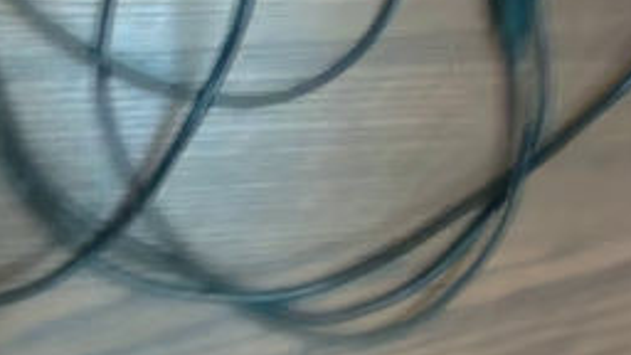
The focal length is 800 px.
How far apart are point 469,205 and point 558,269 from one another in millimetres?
49

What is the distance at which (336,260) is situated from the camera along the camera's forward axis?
1.095 ft

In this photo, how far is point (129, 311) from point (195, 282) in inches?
1.14

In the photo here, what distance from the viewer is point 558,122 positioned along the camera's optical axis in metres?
0.365

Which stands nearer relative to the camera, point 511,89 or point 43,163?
point 43,163

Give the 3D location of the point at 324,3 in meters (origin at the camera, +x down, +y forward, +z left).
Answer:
(-0.069, 0.331, -0.002)

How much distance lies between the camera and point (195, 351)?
1.033ft

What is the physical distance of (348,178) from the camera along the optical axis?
0.335 metres

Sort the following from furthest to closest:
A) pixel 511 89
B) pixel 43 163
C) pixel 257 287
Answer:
pixel 511 89 → pixel 257 287 → pixel 43 163

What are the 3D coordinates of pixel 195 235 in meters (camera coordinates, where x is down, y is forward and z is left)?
(0.023, 0.314, 0.048)

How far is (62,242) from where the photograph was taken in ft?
0.975

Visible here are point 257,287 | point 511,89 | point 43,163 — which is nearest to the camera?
point 43,163

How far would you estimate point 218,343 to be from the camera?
1.043 feet

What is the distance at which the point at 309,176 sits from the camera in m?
0.330

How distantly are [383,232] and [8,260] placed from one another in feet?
0.496

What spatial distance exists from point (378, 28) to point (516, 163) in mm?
81

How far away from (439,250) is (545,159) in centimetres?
5.9

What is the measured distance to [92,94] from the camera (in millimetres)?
301

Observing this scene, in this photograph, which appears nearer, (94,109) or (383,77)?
(94,109)

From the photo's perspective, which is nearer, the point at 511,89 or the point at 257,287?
the point at 257,287

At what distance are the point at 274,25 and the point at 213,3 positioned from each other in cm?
2.6

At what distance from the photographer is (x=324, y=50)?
0.331 metres

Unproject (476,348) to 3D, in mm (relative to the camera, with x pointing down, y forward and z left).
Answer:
(72, 354, -65)
